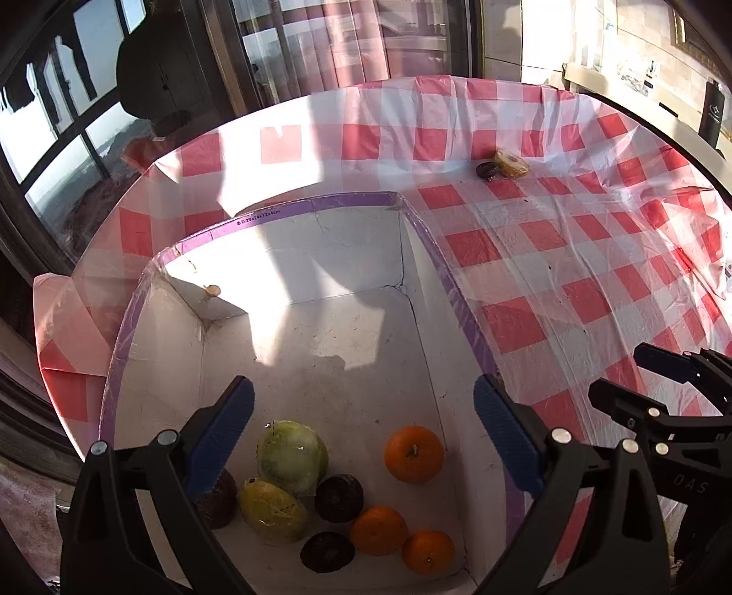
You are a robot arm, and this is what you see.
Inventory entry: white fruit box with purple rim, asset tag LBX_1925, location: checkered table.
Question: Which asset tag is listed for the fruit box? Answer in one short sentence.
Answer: The fruit box's asset tag is LBX_1925.

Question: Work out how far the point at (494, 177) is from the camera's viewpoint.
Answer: about 40.7 cm

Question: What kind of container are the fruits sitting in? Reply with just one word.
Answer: Box

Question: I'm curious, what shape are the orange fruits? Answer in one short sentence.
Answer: The orange fruits are round.

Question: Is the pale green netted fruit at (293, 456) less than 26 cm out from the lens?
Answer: yep

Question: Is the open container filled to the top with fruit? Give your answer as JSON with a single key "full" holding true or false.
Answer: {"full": false}

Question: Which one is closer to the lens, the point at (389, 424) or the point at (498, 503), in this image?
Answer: the point at (498, 503)

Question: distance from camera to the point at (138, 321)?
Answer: about 18.8 cm

